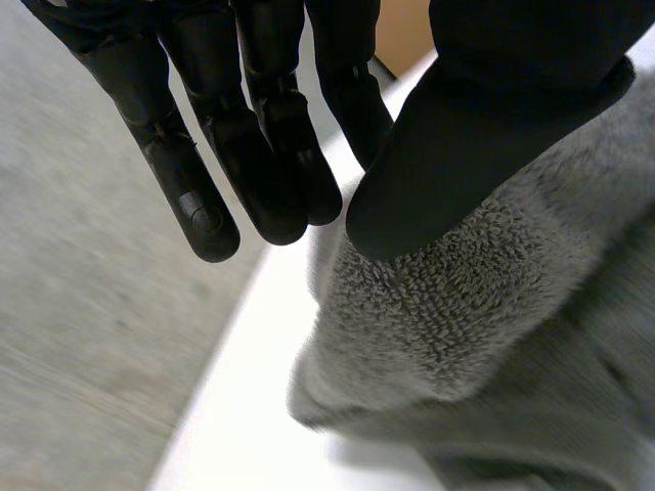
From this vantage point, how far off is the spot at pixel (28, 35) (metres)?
Approximately 0.653 metres
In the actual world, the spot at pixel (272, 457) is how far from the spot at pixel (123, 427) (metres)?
Approximately 0.317 metres
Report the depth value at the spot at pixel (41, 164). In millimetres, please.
Approximately 600 millimetres
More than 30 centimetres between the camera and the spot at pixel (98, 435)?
Yes
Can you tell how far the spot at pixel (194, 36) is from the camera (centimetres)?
Approximately 10.9 centimetres
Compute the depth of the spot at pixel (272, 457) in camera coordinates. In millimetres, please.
Approximately 349 millimetres
